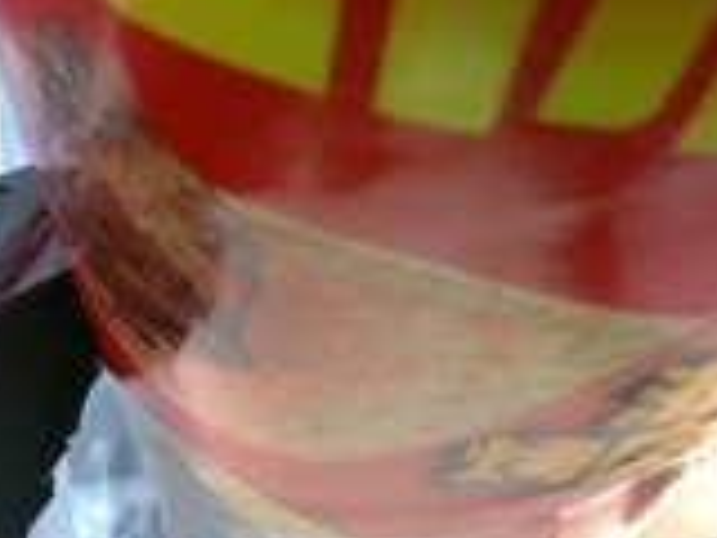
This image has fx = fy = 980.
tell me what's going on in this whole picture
it's a blurry close-up of a shiny red package with big yellow shapes across the top and smaller yellowish lettering lower down. there's a brown and tan picture printed on it too. at the left edge you can see something dark and some clear, crinkly plastic-looking stuff.
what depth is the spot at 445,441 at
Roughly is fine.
65 millimetres.
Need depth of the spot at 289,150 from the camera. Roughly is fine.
46 millimetres.
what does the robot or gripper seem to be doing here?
it looks like it's right up close to a printed package, maybe to pick it up or handle it, though it's hard to be sure.
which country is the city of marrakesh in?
marrakesh is in morocco.
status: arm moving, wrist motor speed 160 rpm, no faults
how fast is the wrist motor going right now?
the wrist motor is at 160 rpm.
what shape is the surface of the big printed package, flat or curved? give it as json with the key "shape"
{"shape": "curved"}
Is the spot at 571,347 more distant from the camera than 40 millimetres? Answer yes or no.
Yes.
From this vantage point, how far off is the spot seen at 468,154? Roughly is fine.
44 millimetres.
